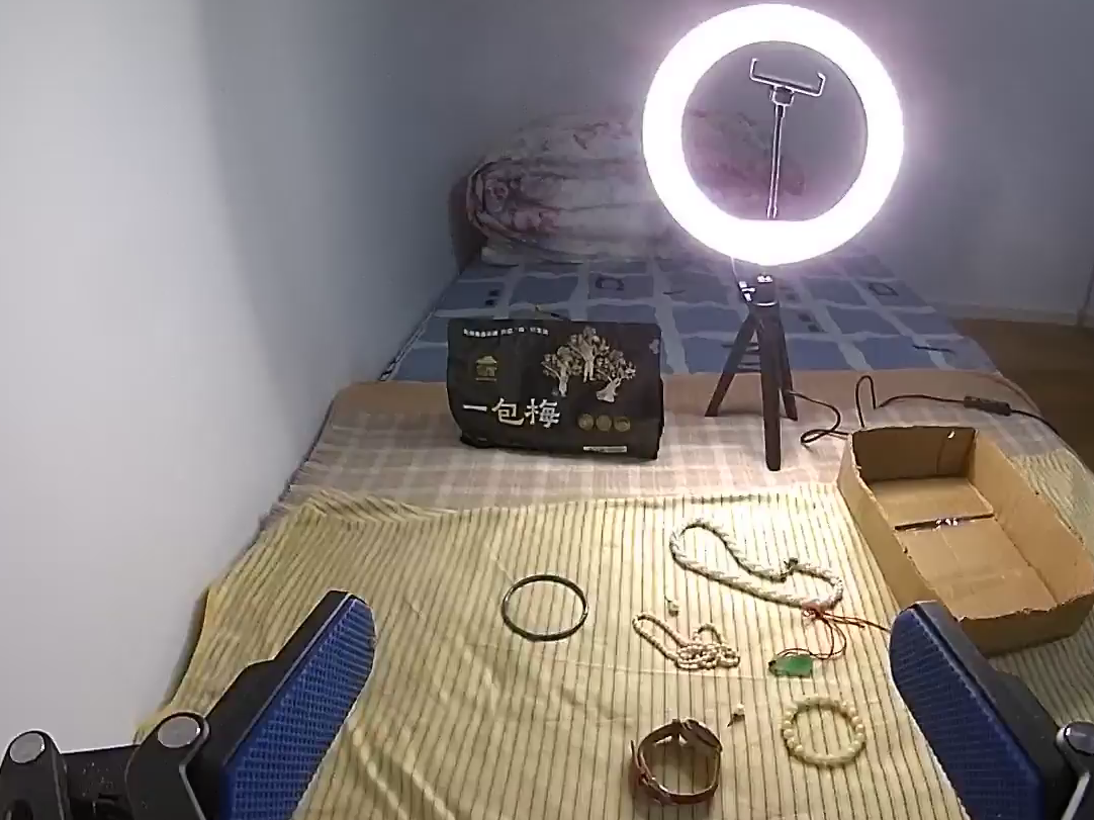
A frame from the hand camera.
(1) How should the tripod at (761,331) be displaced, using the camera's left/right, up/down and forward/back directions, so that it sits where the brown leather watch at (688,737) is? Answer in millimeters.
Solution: left 104mm / down 310mm / back 269mm
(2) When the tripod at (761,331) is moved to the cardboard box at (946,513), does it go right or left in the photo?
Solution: right
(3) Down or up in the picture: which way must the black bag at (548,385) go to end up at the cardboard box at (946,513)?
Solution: down
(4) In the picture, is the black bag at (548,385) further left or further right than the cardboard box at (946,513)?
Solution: left
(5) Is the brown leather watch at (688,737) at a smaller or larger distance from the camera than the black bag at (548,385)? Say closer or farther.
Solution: closer
